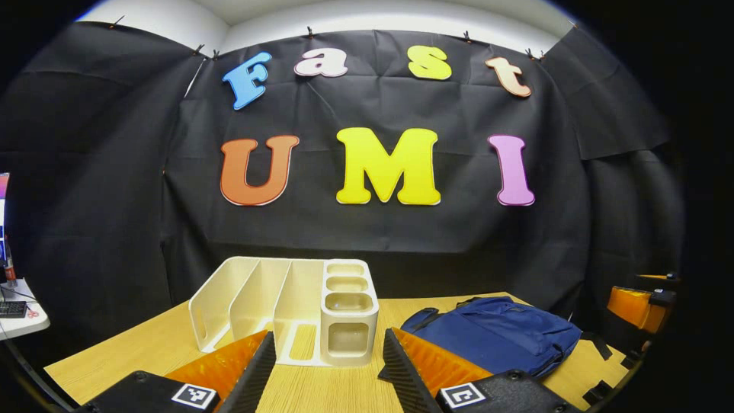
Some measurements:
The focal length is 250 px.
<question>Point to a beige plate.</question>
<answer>Not visible.</answer>
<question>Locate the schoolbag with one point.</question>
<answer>(496, 334)</answer>
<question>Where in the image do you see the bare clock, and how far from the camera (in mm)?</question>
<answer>Bare clock not visible.</answer>
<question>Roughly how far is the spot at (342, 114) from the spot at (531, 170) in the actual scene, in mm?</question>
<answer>Around 725 mm.</answer>
